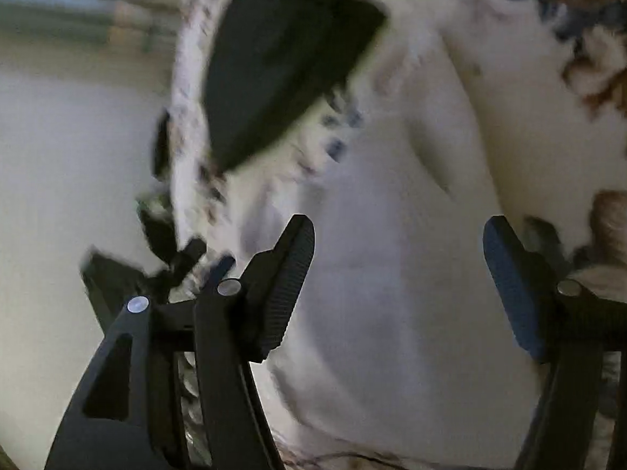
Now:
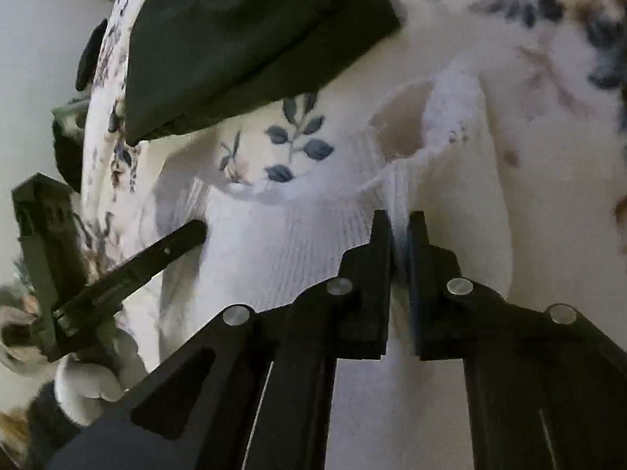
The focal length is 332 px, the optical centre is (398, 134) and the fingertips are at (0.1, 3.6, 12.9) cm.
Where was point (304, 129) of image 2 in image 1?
[342, 108]
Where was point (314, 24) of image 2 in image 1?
[332, 34]
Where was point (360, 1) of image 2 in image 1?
[356, 11]
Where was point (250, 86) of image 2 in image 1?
[299, 92]
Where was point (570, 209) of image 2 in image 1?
[525, 88]
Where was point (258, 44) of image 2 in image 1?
[297, 61]
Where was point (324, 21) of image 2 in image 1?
[338, 30]
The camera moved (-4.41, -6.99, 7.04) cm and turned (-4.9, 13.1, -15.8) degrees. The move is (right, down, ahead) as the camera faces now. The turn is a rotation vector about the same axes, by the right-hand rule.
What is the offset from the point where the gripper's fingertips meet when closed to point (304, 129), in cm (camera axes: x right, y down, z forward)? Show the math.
In image 1: (342, 108)
Lens distortion: small
Corrected for the turn = (342, 108) rotated by (4.9, -13.1, 15.8) degrees = (273, 50)
Parallax in y = 50 - 129 = -79 px
Pixels from centre = 50 - 134 = -84 px
Depth = (focal length · move down - pixels from centre · move ahead) / parallax = (332 · (-6.99) - (-84) · 7.04) / (-79) = (-2320.68 - (-591.36)) / (-79) = -1729.32 / (-79) = 21.9 cm
Right of the camera ≈ -6.4 cm
Down from the camera ≈ -0.3 cm
Offset = (right, down, depth) - fingertips = (-6.4, -0.3, 21.9) - (0.1, 3.6, 12.9) = (-6.5, -3.9, 9.0) cm
Is that point where the fingertips would close? no
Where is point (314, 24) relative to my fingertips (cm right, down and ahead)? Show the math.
In image 1: (332, 34)
Lens distortion: small
Corrected for the turn = (332, 34) rotated by (4.9, -13.1, 15.8) degrees = (283, -32)
Parallax in y = -32 - 24 = -56 px
Pixels from centre = -32 - 134 = -166 px
Depth = (focal length · move down - pixels from centre · move ahead) / parallax = (332 · (-6.99) - (-166) · 7.04) / (-56) = (-2320.68 - (-1168.64)) / (-56) = -1152.04 / (-56) = 20.6 cm
Right of the camera ≈ -5.5 cm
Down from the camera ≈ -7.2 cm
Offset = (right, down, depth) - fingertips = (-5.5, -7.2, 20.6) - (0.1, 3.6, 12.9) = (-5.6, -10.8, 7.7) cm
Is that point where the fingertips would close? no
